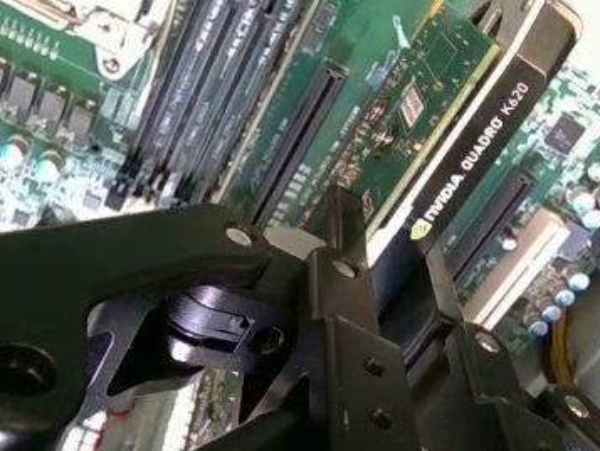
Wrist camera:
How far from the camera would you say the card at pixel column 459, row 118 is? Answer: ~128mm
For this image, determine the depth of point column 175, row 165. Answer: ~248mm
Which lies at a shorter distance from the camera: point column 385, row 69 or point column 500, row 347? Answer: point column 500, row 347
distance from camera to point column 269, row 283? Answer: ~113mm
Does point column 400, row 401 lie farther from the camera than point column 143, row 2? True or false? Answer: false
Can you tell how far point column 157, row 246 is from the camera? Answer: ~97mm
